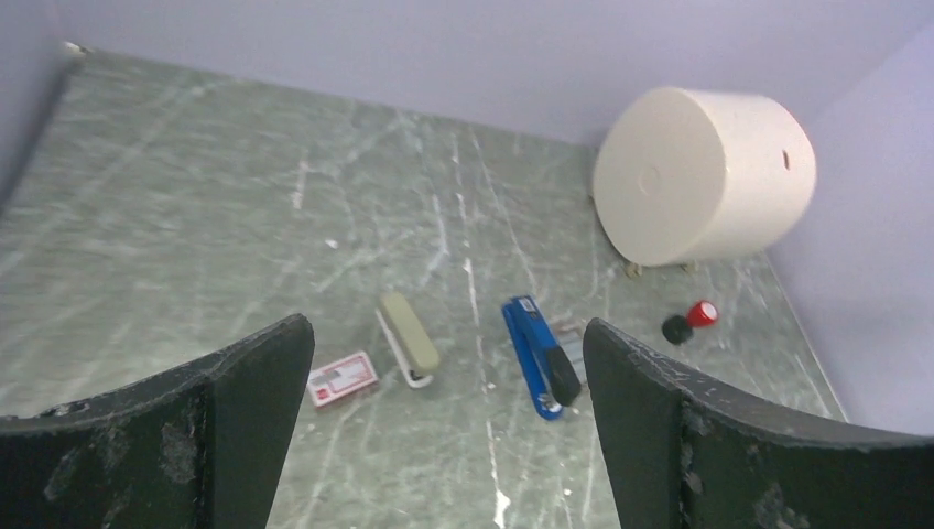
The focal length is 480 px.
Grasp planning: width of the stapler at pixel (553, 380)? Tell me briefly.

About 57 mm across.

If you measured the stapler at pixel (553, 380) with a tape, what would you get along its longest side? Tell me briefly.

I'd guess 144 mm.

